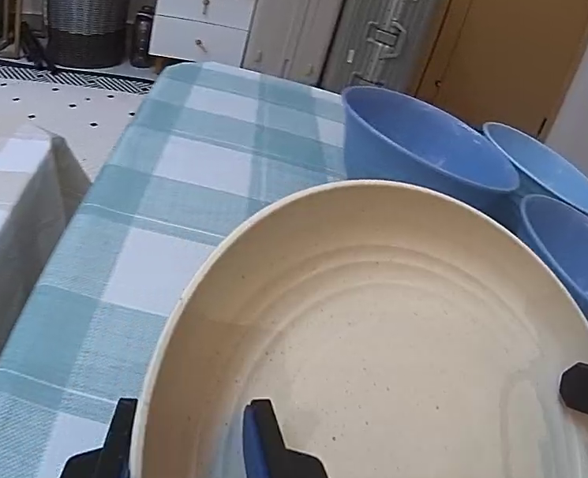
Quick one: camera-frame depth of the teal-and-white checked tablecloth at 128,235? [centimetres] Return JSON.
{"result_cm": 36.0}
